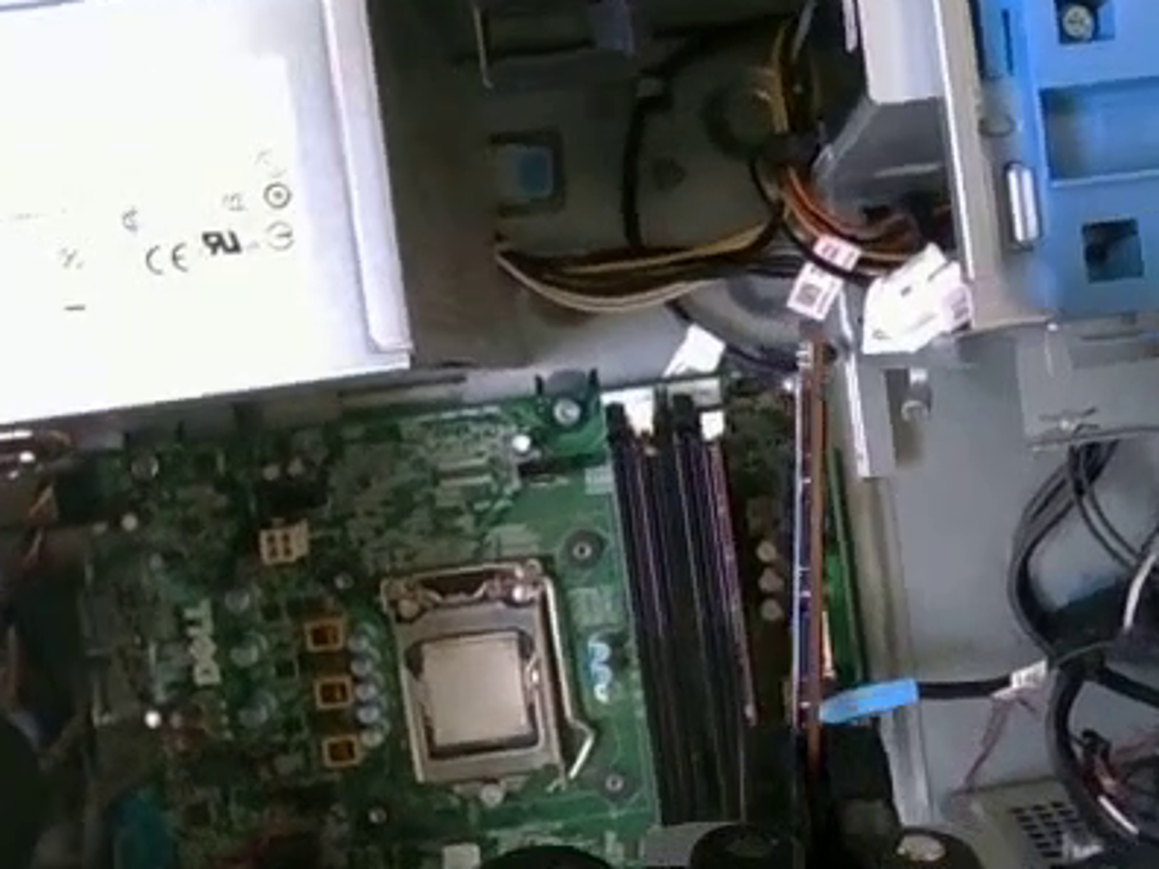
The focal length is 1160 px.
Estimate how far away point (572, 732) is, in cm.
36.3
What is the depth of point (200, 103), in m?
0.21
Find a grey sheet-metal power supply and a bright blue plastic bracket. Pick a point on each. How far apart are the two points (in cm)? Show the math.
Grey sheet-metal power supply: pixel (77, 226), depth ≈ 21.4 cm
Bright blue plastic bracket: pixel (1113, 83), depth ≈ 21.0 cm
Difference in the image plane ≈ 19.3 cm
Depth difference = 21.4 - 21.0 = 0.4 cm
Distance = √(difference in the image plane² + depth difference²) = √(19.3² + 0.4²) = 19.3 cm
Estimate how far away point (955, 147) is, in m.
0.21
